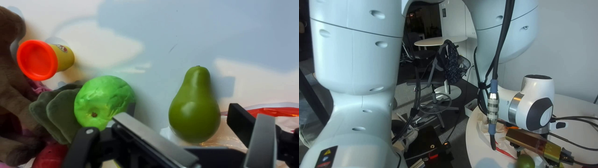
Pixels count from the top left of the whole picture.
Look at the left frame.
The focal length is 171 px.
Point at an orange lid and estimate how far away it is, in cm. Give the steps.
Location: (38, 60)
Endpoints: (17, 60), (57, 60)
Size in pixels = 57 - 17 = 40 px
True size ≈ 5.3 cm
Depth = focal length × true size / size in pixels = 171 × 5.3 / 40 = 22.7 cm
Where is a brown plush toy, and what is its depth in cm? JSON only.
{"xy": [10, 88], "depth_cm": 23.1}
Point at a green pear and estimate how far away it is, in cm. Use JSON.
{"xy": [195, 109], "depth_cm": 19.4}
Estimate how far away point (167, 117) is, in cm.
26.7
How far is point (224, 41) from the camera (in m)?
0.227
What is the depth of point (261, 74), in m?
0.230
